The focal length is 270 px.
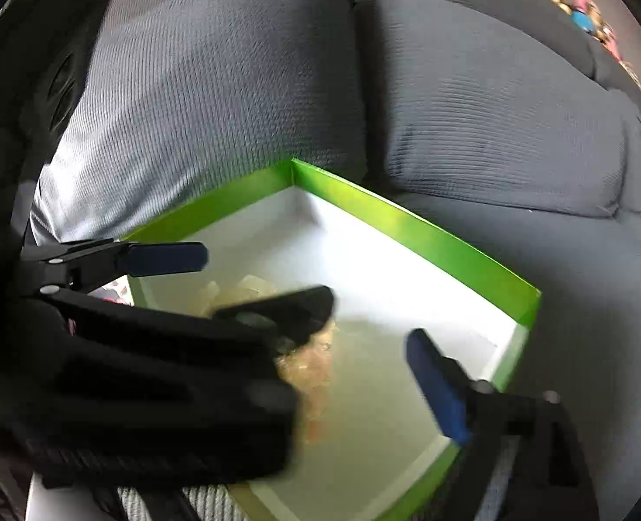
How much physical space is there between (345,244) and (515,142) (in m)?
0.281

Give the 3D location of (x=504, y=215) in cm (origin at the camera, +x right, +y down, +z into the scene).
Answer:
(24.9, -6.0, 29.7)

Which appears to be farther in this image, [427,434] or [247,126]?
[247,126]

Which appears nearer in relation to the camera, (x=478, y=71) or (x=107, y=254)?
(x=107, y=254)

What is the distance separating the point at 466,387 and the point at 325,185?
0.204 metres

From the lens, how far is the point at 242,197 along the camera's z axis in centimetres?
23.5

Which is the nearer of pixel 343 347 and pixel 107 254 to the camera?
pixel 107 254

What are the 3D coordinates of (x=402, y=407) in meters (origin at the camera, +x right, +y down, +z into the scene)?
(0.052, 0.093, 0.145)

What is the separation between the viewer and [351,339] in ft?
0.586

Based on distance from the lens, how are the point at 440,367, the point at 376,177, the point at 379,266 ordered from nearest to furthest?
1. the point at 440,367
2. the point at 379,266
3. the point at 376,177

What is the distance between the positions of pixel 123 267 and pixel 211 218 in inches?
5.42

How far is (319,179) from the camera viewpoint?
236 millimetres

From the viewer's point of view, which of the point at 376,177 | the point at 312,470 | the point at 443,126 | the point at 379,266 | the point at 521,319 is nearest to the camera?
the point at 312,470

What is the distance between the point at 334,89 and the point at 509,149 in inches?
9.51

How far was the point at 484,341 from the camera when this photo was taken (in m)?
0.164

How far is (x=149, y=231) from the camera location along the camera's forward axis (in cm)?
18.6

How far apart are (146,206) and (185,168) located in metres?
0.078

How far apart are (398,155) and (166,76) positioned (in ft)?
0.934

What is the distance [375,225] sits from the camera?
21.6cm

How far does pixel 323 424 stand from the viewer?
0.470ft

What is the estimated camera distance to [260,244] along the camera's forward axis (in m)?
0.239

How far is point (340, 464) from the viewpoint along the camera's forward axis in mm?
126

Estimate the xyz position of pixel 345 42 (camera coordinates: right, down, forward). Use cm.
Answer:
(2.9, -24.2, 22.5)
